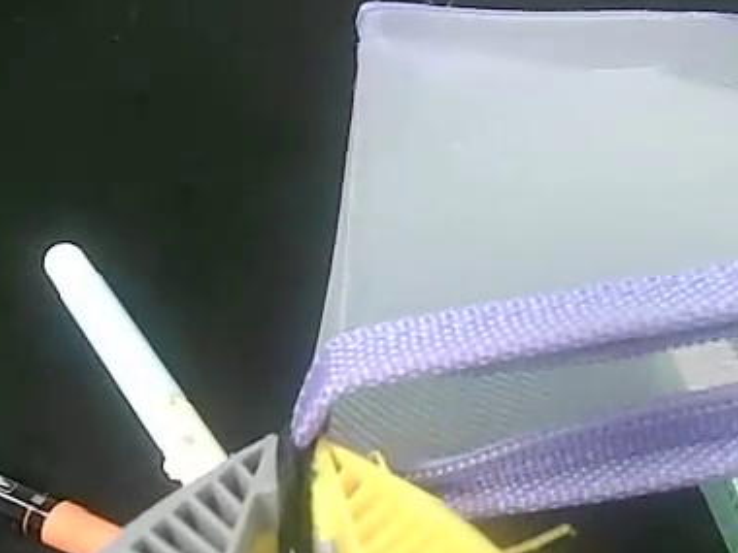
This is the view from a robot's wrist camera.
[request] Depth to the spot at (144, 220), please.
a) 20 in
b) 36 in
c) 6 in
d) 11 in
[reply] d
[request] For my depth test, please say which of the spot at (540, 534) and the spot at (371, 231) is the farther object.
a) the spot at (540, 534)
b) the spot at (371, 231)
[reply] b
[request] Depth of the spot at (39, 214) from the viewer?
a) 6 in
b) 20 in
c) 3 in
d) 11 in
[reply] d
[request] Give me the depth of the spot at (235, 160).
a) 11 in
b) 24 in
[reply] a
